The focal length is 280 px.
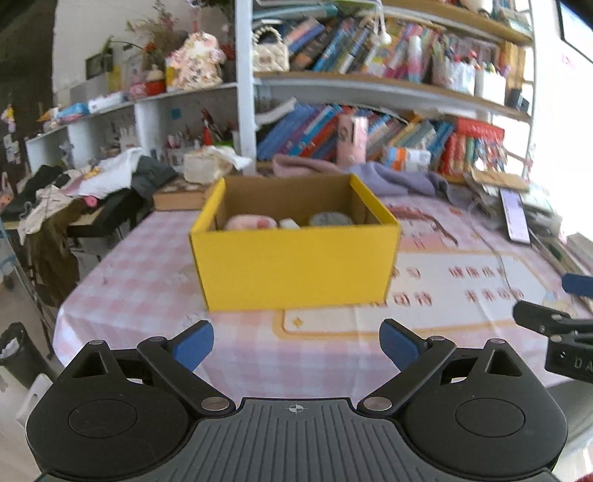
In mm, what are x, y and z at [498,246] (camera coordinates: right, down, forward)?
(449, -23, 501)

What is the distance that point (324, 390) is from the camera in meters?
0.331

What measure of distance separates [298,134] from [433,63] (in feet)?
1.652

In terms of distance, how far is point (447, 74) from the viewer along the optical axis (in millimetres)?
581

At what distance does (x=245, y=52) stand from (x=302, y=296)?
0.676m

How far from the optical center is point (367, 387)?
323 mm

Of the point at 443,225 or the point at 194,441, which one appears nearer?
the point at 194,441

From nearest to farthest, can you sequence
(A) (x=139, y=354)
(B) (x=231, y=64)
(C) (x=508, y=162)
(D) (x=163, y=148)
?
(A) (x=139, y=354)
(B) (x=231, y=64)
(C) (x=508, y=162)
(D) (x=163, y=148)

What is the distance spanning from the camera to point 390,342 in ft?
0.395

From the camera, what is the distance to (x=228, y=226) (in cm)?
40.1

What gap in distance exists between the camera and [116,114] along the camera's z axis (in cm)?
94.5

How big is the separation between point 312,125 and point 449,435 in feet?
2.828

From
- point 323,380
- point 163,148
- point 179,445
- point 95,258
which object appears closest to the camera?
point 179,445

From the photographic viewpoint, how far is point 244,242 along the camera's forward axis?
0.962 feet

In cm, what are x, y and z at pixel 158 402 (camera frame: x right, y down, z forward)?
(-3.5, 3.6, 5.5)

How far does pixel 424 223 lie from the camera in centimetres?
57.8

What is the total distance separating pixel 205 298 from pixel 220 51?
2.314ft

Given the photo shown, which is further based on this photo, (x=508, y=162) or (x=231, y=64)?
(x=508, y=162)

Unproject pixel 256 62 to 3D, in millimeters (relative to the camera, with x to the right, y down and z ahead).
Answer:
(-115, -541, 629)

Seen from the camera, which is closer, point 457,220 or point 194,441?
point 194,441

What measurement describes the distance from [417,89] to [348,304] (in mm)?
685

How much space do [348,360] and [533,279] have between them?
0.427m

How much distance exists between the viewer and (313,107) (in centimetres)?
75.9
